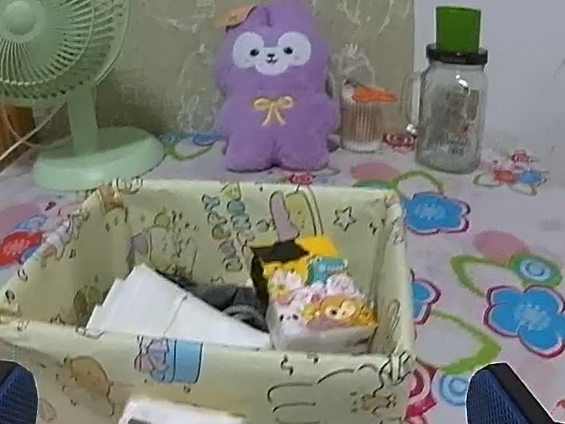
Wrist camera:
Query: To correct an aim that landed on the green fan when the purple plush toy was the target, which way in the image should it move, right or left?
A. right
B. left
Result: A
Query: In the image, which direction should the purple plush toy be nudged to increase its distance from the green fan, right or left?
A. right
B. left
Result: A
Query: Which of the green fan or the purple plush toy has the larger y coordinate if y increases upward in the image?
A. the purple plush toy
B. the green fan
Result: B
